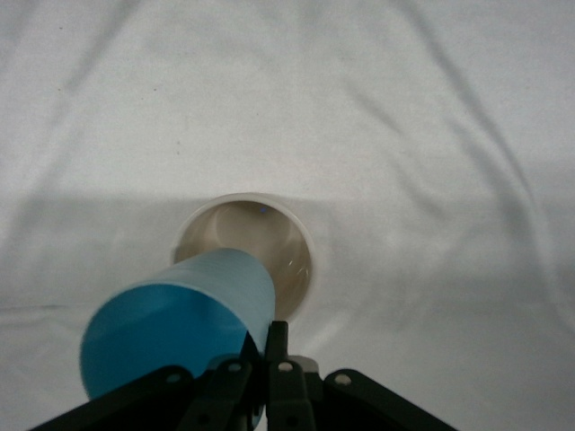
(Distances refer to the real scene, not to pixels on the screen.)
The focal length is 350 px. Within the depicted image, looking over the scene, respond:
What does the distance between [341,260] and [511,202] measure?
159 millimetres

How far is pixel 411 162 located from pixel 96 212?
0.273 metres

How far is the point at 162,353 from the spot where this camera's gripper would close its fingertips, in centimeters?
6.2

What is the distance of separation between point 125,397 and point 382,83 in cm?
28.0

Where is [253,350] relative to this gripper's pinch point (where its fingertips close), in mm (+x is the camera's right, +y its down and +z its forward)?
(-4, -12, -30)

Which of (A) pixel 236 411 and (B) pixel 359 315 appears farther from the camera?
(B) pixel 359 315

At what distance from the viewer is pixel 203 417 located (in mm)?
87

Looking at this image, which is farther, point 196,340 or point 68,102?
point 68,102

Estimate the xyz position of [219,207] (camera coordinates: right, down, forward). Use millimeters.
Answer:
(-60, -10, 297)

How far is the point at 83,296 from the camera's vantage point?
0.306m

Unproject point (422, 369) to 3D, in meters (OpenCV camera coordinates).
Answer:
(0.124, 0.141, 0.325)

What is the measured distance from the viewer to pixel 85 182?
0.962ft

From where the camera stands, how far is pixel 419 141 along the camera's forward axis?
29.6 cm

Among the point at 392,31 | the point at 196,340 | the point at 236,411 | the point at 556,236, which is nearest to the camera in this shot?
the point at 236,411

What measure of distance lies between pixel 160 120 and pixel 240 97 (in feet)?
0.227

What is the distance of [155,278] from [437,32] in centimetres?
28.9

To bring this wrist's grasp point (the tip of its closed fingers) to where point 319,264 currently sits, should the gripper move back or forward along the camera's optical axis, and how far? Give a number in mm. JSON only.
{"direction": "forward", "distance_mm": 143}

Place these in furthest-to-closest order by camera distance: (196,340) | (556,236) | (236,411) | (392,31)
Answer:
(556,236)
(392,31)
(196,340)
(236,411)

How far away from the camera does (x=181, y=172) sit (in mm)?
295

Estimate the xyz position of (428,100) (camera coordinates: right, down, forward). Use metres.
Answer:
(0.116, -0.101, 0.292)

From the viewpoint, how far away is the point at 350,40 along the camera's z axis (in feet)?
0.932

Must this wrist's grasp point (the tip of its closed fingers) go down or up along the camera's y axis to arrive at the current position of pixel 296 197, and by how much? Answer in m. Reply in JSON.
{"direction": "up", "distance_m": 0.081}

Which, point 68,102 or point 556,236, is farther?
point 556,236

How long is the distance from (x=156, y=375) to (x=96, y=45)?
0.279 m

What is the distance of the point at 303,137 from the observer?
29.3 cm

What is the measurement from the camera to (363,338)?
31.9 centimetres

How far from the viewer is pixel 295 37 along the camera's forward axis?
28.3cm
